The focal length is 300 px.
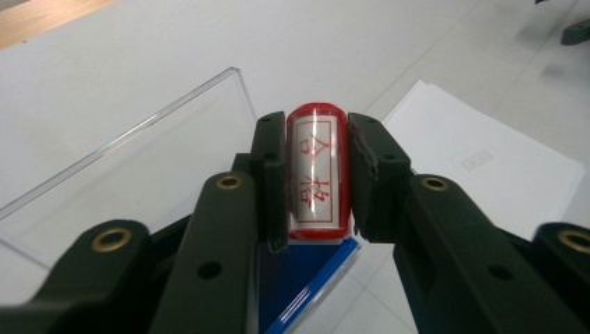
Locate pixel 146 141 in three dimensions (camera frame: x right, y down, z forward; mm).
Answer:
(-124, -22, 251)

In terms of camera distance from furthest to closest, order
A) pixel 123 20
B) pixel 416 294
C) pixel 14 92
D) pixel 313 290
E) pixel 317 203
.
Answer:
pixel 123 20, pixel 14 92, pixel 313 290, pixel 317 203, pixel 416 294

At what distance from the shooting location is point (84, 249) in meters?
0.058

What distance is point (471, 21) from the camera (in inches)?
14.43

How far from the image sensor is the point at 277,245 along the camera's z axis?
9.1cm

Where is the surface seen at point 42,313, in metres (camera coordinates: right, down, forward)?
(-0.035, 0.020, 0.041)

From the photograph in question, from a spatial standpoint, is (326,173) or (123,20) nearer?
(326,173)

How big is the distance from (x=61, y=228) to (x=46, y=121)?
10.3 cm

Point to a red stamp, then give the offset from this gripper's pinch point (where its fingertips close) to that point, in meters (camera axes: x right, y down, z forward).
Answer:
(317, 170), offset (0.003, 0.006, -0.007)

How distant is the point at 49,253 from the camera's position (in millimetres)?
202

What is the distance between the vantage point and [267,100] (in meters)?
0.282

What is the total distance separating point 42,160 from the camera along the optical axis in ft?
0.772

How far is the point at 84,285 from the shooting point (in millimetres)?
51

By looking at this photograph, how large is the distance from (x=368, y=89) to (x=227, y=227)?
26.4 centimetres

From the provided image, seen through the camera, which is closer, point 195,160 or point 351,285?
point 351,285

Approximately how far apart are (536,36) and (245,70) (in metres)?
0.352

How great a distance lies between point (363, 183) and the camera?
9.1 centimetres

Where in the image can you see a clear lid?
(139,163)

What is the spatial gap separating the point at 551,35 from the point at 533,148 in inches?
7.78
